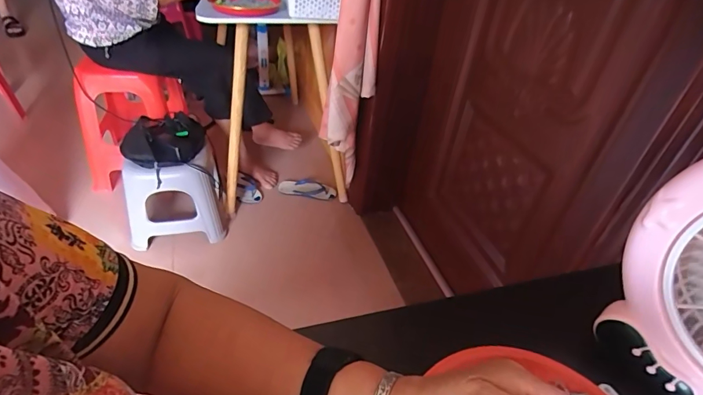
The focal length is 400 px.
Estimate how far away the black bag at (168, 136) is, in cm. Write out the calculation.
Edges: (119, 145), (206, 134)
Physical size ~ 28.1 cm
Size in pixels = sqrt((206 - 119)**2 + (145 - 134)**2) = 88 px
Depth = focal length * physical size / size in pixels = 400 * 28.1 / 88 = 127.7 cm
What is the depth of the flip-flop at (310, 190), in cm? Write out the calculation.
Edges: (278, 184), (336, 193)
Physical size ~ 25.4 cm
Size in pixels = sqrt((336 - 278)**2 + (193 - 184)**2) = 59 px
Depth = focal length * physical size / size in pixels = 400 * 25.4 / 59 = 172.2 cm
